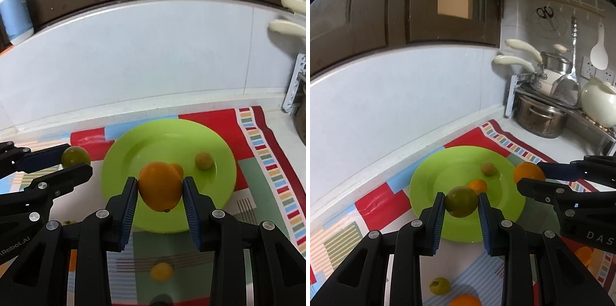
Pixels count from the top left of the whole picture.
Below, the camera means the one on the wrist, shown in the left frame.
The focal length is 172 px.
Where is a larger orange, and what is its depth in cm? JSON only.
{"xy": [159, 187], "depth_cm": 10.9}
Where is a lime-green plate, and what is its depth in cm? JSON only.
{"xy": [224, 166], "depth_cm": 25.9}
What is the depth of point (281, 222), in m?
0.19
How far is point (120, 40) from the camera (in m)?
0.26
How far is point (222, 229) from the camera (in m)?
0.06
